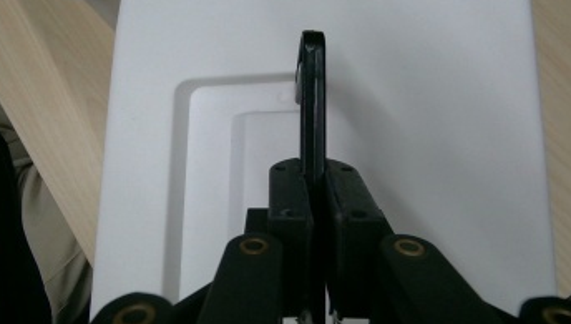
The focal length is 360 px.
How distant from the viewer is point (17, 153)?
15.84 inches

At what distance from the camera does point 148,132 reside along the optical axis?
0.147 meters

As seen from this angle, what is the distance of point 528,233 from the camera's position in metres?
0.105

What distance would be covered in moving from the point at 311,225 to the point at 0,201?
41.2 cm

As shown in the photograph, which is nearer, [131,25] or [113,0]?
[131,25]

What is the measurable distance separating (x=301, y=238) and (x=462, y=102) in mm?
78

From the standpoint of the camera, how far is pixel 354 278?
7.4 cm

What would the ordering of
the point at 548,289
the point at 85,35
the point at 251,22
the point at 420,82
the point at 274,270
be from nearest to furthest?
1. the point at 274,270
2. the point at 548,289
3. the point at 420,82
4. the point at 251,22
5. the point at 85,35

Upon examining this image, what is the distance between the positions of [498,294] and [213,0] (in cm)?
14.7

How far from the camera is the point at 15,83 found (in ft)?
1.048

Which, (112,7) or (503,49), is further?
(112,7)

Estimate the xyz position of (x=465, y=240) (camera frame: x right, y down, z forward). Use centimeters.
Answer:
(5.4, 2.4, 11.0)

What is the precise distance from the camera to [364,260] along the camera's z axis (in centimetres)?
7.4

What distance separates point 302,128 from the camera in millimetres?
95

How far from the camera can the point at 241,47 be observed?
14.4 cm

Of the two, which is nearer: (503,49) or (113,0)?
(503,49)

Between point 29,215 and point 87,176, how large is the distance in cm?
12.3

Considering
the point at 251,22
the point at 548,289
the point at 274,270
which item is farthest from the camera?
the point at 251,22

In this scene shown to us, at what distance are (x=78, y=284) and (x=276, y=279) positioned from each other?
0.415 metres

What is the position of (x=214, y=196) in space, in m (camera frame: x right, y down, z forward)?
(-0.027, 0.014, 0.139)

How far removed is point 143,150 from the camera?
0.478 feet

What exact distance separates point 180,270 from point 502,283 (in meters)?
0.107

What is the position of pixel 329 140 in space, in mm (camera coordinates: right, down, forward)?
(15, -8, 128)
